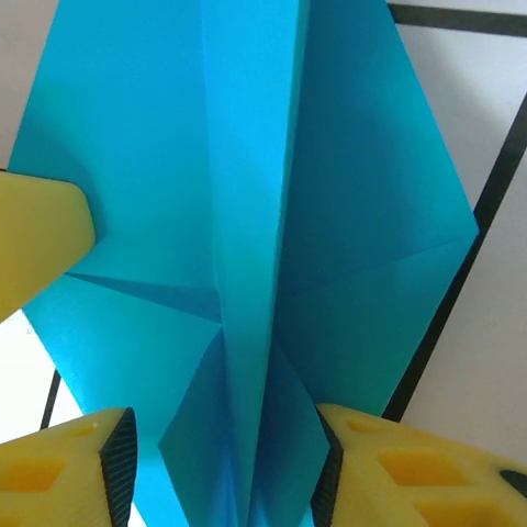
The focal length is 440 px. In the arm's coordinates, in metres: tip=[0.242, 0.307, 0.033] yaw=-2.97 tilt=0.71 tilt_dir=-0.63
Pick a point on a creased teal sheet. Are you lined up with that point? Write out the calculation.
Creased teal sheet: pixel (304, 194)
Where the gripper would land, going straight down: (220, 428)
Gap right in the picture ~ 0.019 m
Gap up in the picture ~ 0.049 m
Picture right, in the arm's axes = (cos(yaw), sin(yaw)) = (cos(-2.97), sin(-2.97)) = (-0.985, -0.171)
Picture up, in the arm's axes = (-sin(yaw), cos(yaw)) = (0.171, -0.985)
Move = gap right * picture right + gap up * picture up = 0.019 * (-0.985, -0.171) + 0.049 * (0.171, -0.985) = (-0.010, -0.052) m
New position = tip + move = (0.242, 0.307) + (-0.010, -0.052) = (0.232, 0.255) m
Distance to move = sqrt((-0.010)**2 + (-0.052)**2) = 0.053 m
Lined up (within 0.02 m)? 0.053 >= 0.02, so no
